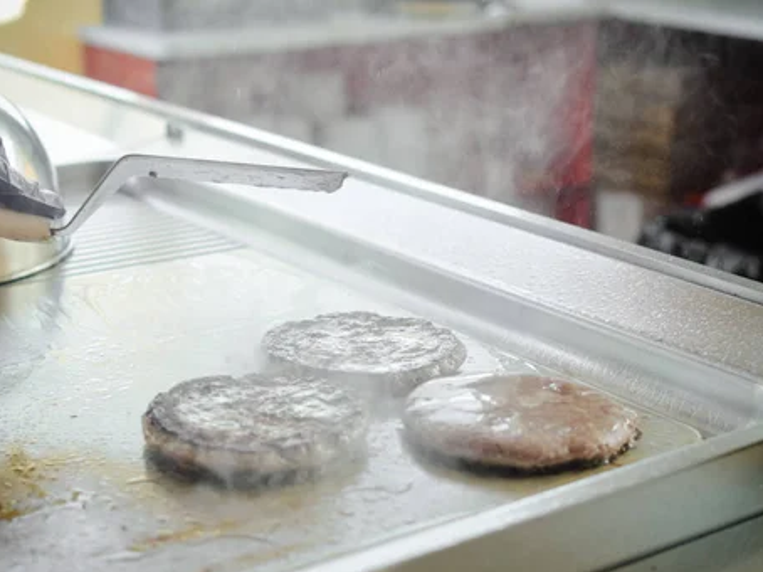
Q1. What's the distance between the metal spatula at (111, 182) and the point at (402, 458)? (Unit: cm) Number only.
A1. 31.8

Q2. Find how much deeper the metal spatula at (111, 182) is than the point at (731, 483) in this image. (Unit: cm) Number only.
A2. 26.5

Q3. What depth would a depth sensor at the camera report for the point at (402, 458)? (Unit: cm) Number only.
A3. 103.5

Q4. What is the Euclidean distance between the browned burger patty at (518, 423) and the point at (731, 483)? (Unit: cm) Number only.
A4. 11.8

Q5. 50cm: is the browned burger patty at (518, 423) farther than that from the camera?
A5. yep

Q6. Which is farther out, the point at (96, 118) or the point at (378, 207)?
A6. point at (96, 118)

Q7. What's the spatial distance between the point at (96, 118) and the point at (378, 207)? (Unit: cm) Number only.
A7. 41.8

